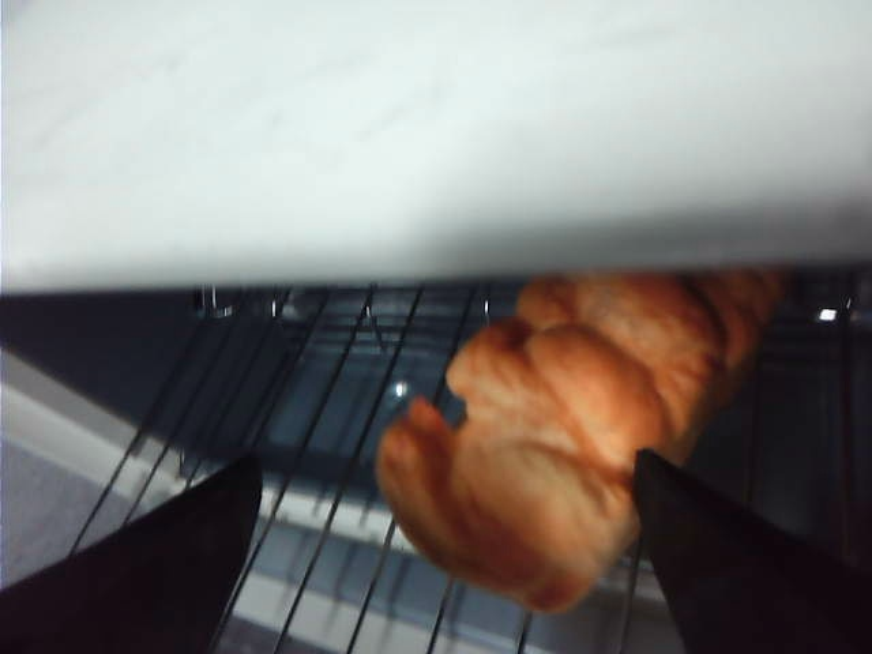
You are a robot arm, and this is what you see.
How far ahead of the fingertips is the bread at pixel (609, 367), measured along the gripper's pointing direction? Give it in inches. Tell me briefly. 0.5 in forward.
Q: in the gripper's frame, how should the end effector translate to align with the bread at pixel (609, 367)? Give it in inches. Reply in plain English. 1.3 in to the right and 0.7 in up, then it's aligned.
